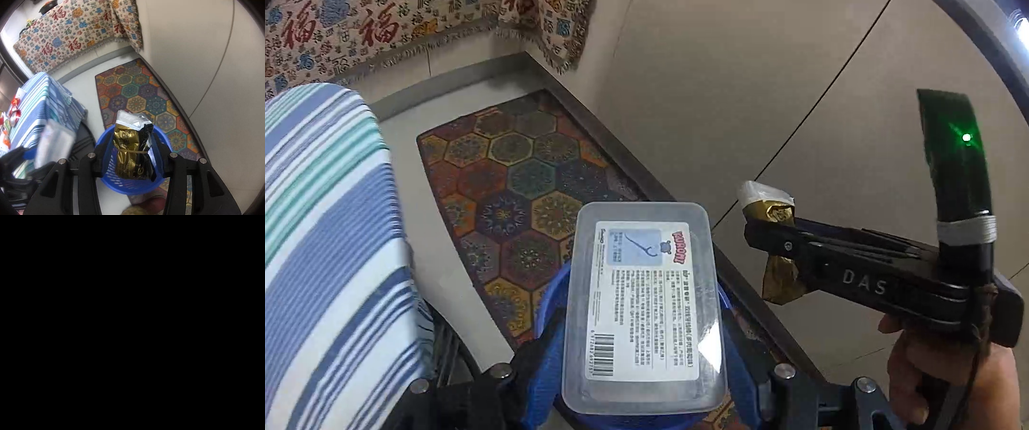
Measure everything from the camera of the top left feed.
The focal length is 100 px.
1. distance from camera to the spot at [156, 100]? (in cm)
Approx. 62.9 cm.
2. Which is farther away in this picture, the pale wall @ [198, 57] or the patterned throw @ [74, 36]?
The patterned throw.
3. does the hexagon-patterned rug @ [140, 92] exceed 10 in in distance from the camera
Yes.
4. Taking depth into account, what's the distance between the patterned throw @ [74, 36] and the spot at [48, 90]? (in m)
Approx. 0.664 m.
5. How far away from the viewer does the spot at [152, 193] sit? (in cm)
Approx. 38.5 cm.
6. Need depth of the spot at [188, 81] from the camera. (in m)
Approx. 0.332 m.
